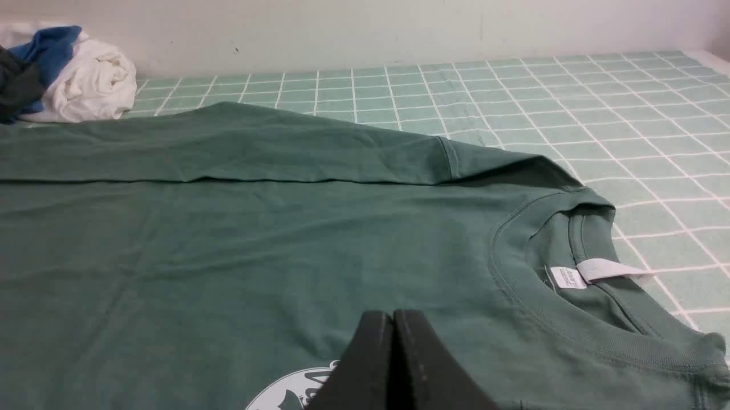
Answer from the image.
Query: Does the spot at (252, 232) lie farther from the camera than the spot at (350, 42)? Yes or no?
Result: No.
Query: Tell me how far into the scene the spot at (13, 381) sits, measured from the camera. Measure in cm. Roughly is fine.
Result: 30
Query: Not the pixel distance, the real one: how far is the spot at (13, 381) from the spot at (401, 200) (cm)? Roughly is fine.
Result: 30
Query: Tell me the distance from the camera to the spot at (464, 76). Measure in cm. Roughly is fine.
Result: 69
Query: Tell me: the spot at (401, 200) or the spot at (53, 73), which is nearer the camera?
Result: spot at (401, 200)
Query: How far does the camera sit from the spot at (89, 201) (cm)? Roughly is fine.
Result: 46
